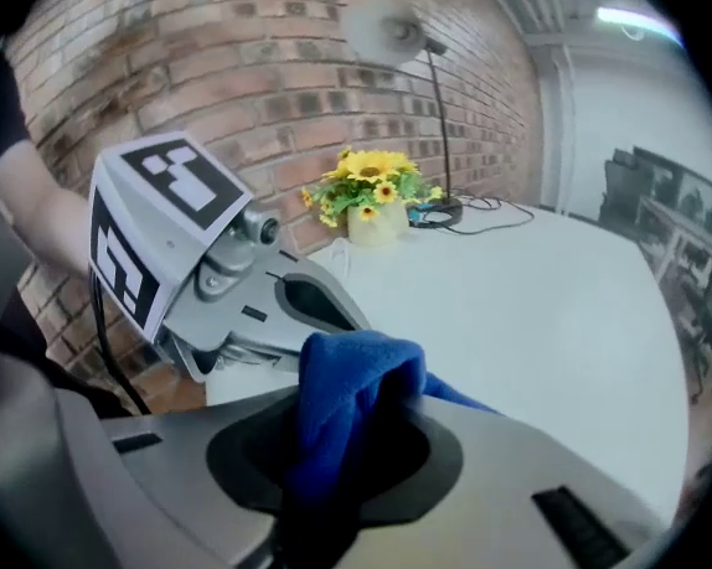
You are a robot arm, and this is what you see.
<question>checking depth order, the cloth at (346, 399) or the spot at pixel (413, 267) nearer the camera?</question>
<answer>the cloth at (346, 399)</answer>
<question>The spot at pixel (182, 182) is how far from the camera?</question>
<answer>2.2 in</answer>
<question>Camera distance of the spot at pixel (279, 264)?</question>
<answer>5.0 in</answer>
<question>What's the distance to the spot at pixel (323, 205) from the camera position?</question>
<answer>14.3 in</answer>
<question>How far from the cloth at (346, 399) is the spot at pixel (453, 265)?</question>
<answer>10.2 in</answer>
